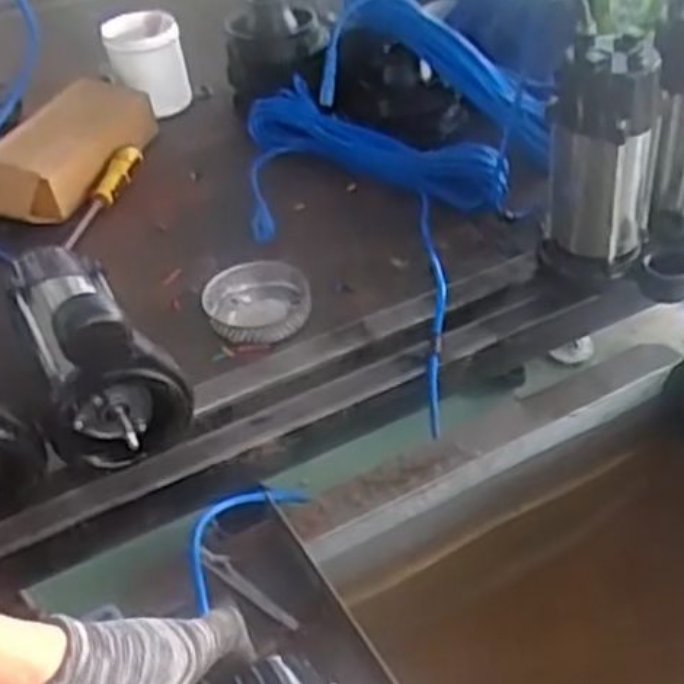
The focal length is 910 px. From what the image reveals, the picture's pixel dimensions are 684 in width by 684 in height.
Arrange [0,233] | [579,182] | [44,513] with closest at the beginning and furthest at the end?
1. [44,513]
2. [579,182]
3. [0,233]

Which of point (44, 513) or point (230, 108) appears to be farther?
point (230, 108)

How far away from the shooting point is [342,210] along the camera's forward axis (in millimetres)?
1074

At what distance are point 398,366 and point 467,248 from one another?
0.21 metres

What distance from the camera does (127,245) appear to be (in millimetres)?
1066

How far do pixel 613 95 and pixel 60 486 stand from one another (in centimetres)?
58.7

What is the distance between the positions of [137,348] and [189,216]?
373 mm

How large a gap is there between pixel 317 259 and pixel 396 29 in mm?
305

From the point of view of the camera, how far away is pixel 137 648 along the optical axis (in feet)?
1.59

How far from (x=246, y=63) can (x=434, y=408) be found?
1.786 ft

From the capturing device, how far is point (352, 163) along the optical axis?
44.23 inches

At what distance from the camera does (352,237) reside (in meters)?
1.03

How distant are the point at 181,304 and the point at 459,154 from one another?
1.142 ft

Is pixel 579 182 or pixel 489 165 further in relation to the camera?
pixel 489 165

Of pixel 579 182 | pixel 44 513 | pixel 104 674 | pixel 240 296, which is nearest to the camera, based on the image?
pixel 104 674

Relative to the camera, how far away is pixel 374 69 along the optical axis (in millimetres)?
1130

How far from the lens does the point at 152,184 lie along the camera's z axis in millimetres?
1170

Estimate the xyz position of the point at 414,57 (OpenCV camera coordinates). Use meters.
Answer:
(0.089, -0.335, 1.122)

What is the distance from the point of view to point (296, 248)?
1030mm

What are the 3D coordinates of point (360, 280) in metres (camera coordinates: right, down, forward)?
(0.021, -0.064, 0.973)

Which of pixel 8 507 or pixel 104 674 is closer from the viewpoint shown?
pixel 104 674

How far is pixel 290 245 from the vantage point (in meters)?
1.04

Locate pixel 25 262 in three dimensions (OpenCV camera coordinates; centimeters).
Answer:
(-29.2, -7.1, 90.9)
